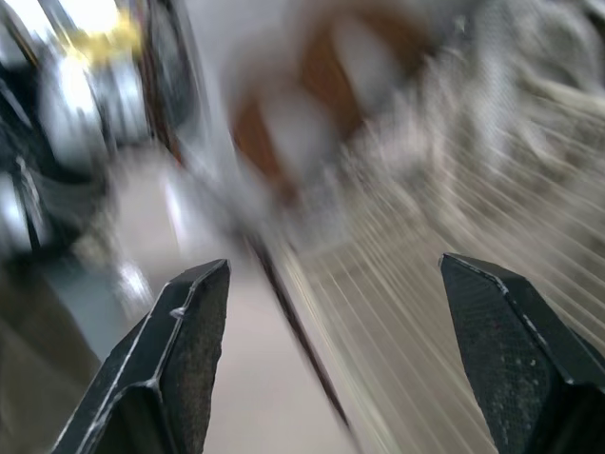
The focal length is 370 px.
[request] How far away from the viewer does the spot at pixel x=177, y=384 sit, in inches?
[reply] 2.5 in
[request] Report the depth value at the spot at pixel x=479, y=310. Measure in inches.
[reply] 3.2 in
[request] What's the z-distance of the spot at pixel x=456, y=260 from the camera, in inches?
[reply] 3.8 in
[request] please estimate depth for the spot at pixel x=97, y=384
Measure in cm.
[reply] 6.0 cm
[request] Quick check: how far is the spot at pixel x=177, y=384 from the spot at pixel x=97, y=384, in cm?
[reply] 1.2 cm
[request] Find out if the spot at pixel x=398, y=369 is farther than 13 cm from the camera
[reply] yes
